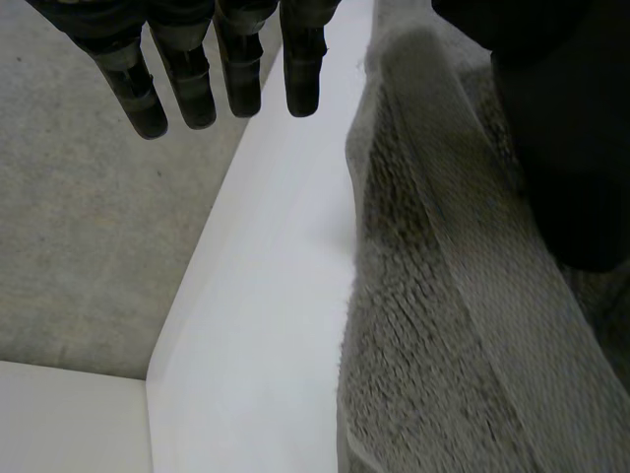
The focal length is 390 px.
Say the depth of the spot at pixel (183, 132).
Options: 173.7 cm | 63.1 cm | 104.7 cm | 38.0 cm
63.1 cm
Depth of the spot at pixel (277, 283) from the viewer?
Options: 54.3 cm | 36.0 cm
36.0 cm
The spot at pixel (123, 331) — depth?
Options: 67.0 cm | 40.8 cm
67.0 cm
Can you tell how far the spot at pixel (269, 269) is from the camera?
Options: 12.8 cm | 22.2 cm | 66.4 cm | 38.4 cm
38.4 cm
